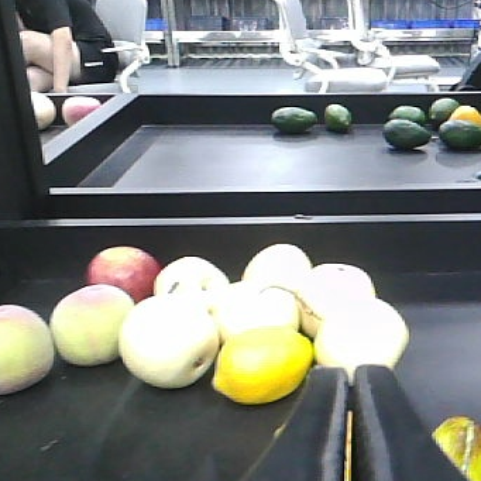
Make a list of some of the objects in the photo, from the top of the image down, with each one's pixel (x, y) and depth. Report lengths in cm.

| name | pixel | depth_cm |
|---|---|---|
| red apple | [74, 109] | 151.2 |
| green avocado | [337, 117] | 152.3 |
| green avocado | [289, 119] | 149.9 |
| green avocado | [399, 133] | 137.7 |
| red apple | [133, 270] | 73.5 |
| yellow lemon | [257, 366] | 58.6 |

